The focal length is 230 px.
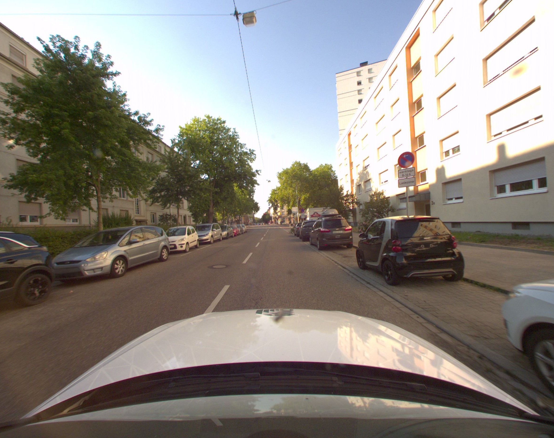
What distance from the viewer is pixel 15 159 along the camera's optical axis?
629 inches

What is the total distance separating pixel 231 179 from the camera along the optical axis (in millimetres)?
33818

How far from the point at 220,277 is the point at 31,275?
4.04 metres

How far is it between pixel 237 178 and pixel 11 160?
71.5 ft

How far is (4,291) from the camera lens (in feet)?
13.5

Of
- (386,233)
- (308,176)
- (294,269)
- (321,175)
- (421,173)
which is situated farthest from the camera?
(321,175)

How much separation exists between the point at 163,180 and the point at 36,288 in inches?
687

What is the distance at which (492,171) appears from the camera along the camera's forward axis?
38.5 feet

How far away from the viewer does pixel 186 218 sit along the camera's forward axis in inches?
1868

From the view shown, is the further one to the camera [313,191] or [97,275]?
[313,191]

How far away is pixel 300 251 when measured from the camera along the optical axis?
39.3 feet

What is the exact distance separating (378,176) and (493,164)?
14499mm

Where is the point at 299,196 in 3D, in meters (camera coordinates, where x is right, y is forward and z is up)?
(6.28, 64.42, 6.10)

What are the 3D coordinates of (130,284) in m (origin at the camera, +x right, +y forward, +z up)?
(-3.82, 5.87, -1.68)

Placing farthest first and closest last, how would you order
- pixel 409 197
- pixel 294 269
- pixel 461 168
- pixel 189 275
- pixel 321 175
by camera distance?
pixel 321 175 → pixel 409 197 → pixel 461 168 → pixel 294 269 → pixel 189 275

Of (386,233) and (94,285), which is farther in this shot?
(94,285)

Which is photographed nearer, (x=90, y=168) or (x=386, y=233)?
(x=386, y=233)

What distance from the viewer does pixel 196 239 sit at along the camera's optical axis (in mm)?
15084

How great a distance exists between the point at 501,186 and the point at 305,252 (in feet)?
33.8

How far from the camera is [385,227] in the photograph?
559 cm

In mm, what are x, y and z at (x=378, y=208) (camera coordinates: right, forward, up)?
(9673, 22183, 960)

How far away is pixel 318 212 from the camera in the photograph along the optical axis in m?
55.9

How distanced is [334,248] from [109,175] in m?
12.8
